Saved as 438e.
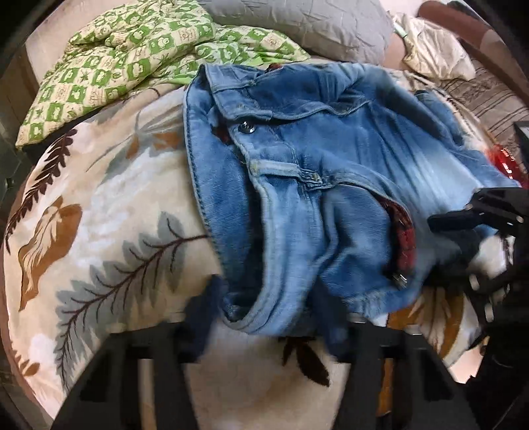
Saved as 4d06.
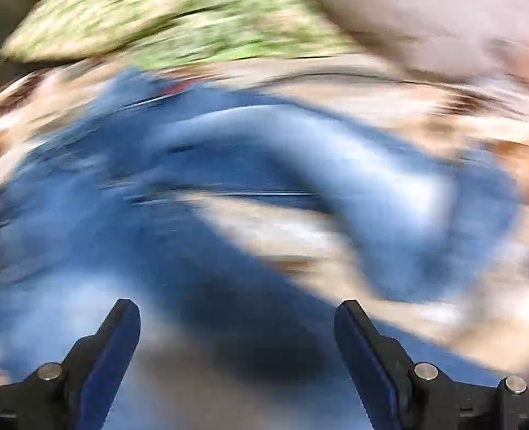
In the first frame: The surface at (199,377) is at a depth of 0.102 meters.
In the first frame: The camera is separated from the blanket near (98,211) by 0.153 meters.
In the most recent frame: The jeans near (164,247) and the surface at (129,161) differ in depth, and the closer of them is the jeans near (164,247).
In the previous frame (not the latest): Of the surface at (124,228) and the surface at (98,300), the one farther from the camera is the surface at (124,228).
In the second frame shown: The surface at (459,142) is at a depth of 0.310 meters.
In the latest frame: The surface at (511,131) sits 0.314 meters from the camera.
